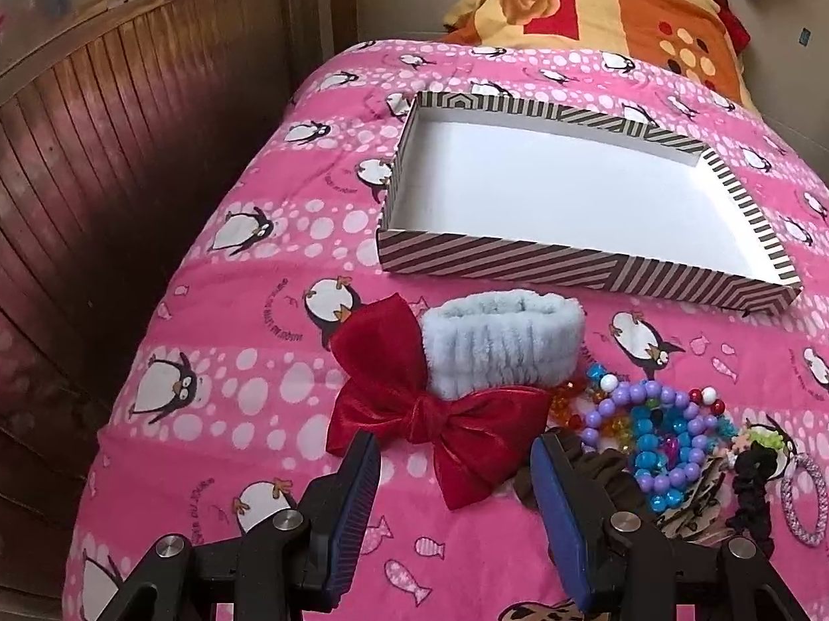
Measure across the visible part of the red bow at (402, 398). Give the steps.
Actual span ≈ 10.3 cm
Edges: (332, 353), (515, 471)
Span in pixels = sqrt((515 - 332)^2 + (471 - 353)^2) = 218 px
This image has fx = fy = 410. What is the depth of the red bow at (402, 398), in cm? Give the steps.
Distance from the camera = focal length * actual span / span in pixels = 410 * 10.3 / 218 = 19.4 cm
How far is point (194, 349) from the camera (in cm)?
21.6
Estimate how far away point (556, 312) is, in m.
0.199
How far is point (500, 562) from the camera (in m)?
0.168
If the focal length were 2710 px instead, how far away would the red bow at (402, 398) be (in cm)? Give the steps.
Distance from the camera = focal length * actual span / span in pixels = 2710 * 10.3 / 218 = 128.0 cm
